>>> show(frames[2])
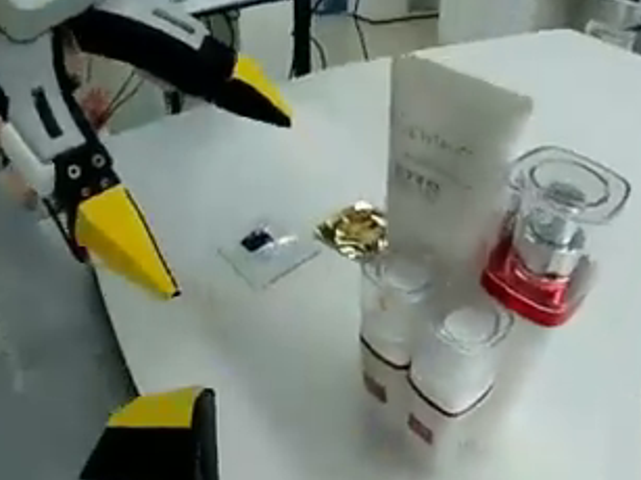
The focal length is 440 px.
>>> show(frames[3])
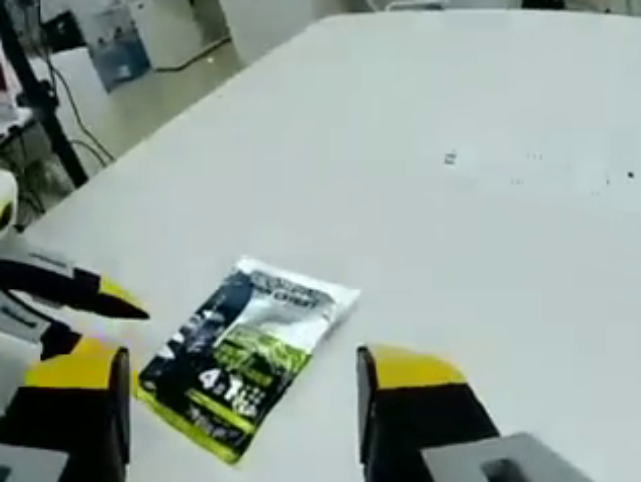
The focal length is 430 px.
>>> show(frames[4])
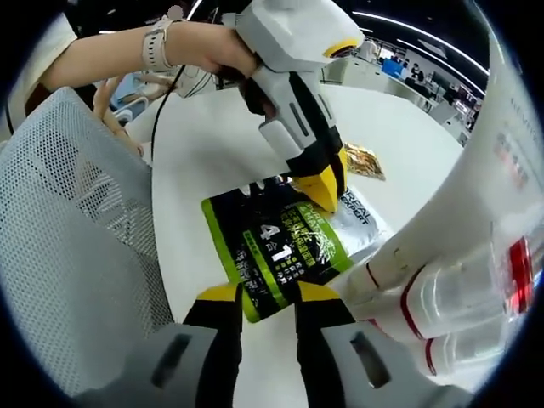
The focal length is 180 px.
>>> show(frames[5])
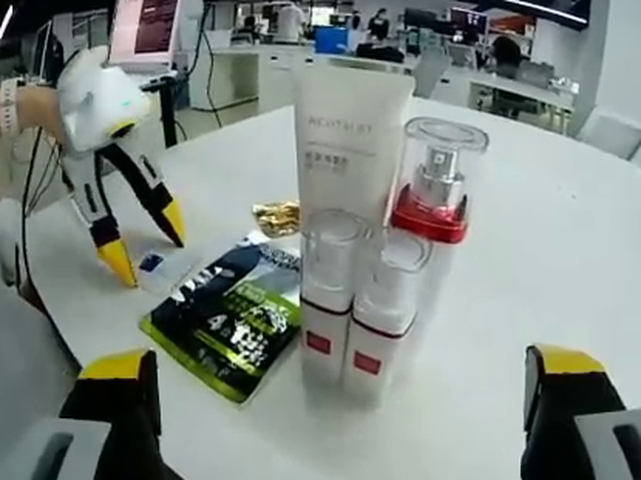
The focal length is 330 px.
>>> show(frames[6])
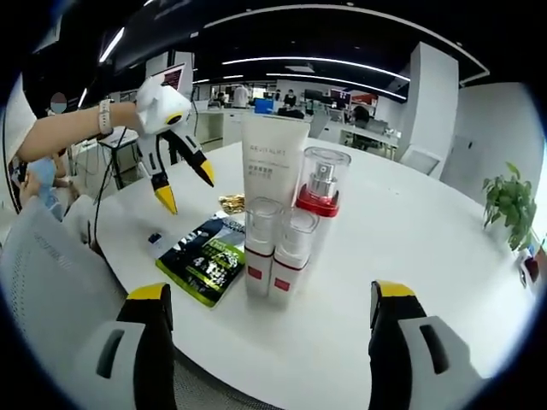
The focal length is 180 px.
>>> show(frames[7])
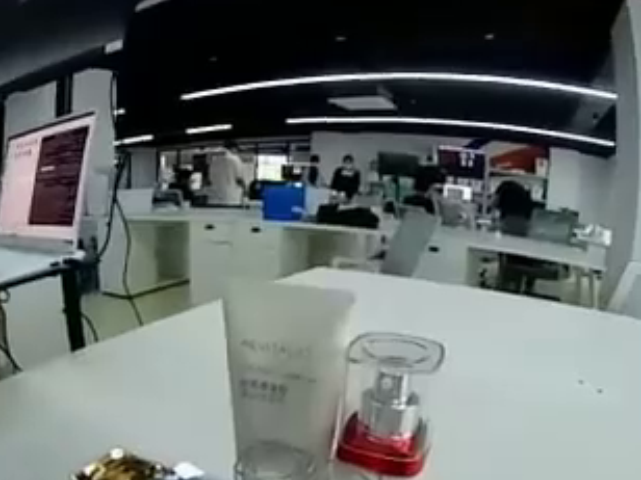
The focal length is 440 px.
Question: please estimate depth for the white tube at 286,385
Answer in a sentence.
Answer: I'd say 17.6 cm.

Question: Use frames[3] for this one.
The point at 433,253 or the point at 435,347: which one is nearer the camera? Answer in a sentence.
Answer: The point at 435,347 is closest.

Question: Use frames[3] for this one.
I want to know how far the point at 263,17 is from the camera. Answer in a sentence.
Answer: The point at 263,17 sits about 251.9 cm away.

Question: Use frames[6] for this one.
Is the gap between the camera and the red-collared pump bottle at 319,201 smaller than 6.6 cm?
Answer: No

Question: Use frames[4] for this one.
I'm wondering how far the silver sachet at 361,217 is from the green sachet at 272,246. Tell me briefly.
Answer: Somewhere around 9.7 cm.

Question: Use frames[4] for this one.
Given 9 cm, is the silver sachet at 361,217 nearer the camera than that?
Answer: No

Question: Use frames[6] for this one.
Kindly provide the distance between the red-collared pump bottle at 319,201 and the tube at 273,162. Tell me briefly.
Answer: approx 4.9 cm

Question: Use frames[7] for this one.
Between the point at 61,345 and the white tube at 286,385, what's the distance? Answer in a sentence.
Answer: I get 243.1 cm.

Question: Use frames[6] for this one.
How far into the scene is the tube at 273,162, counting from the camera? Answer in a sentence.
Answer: I'd estimate 14.8 cm.

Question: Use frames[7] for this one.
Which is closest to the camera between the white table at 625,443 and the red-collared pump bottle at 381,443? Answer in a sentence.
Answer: The nearer one is the red-collared pump bottle.

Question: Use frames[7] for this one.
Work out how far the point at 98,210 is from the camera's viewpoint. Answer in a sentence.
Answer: I'd say 365.2 cm.

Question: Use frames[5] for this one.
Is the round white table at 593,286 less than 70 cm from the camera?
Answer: Yes

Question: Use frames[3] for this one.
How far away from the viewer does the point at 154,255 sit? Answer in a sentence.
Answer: The camera is 42.1 cm from the point at 154,255.

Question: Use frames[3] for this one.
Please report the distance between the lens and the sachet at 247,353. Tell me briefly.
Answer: Approximately 31.0 cm.

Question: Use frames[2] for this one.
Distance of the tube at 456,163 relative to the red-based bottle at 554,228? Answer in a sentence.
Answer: My estimate is 4.2 cm.

